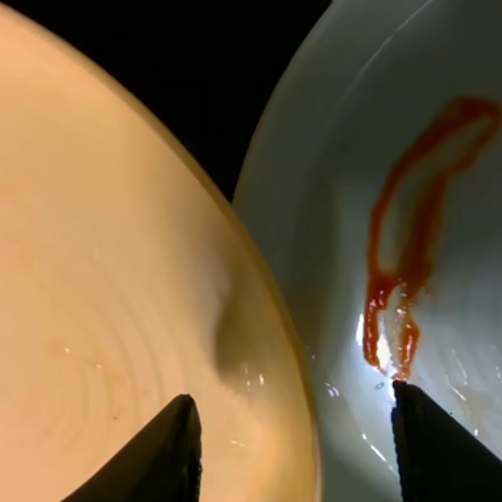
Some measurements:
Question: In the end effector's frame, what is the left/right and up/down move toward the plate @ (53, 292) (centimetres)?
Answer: Left 5.2 cm, up 2.1 cm.

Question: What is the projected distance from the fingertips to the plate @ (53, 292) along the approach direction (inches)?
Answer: 0.8 in.

